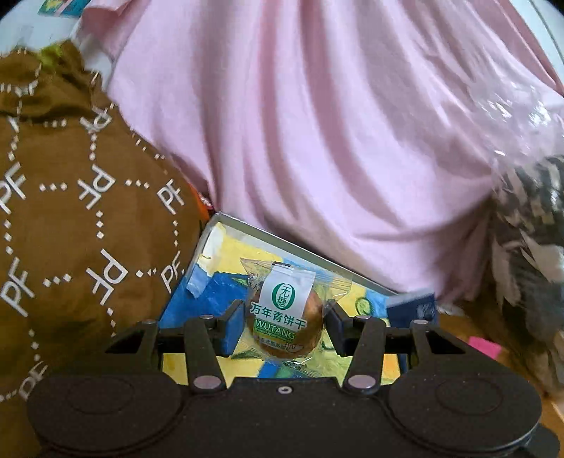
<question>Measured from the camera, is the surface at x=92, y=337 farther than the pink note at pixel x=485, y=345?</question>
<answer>No</answer>
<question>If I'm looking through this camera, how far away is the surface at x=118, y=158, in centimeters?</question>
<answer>18.1 centimeters</answer>
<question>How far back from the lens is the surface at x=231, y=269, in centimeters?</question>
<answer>32.9 centimeters</answer>
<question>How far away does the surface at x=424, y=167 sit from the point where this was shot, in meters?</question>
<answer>0.427 meters</answer>
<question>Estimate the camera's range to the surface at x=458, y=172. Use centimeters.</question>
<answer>44.5 centimeters</answer>
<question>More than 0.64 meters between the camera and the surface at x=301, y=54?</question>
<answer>No</answer>
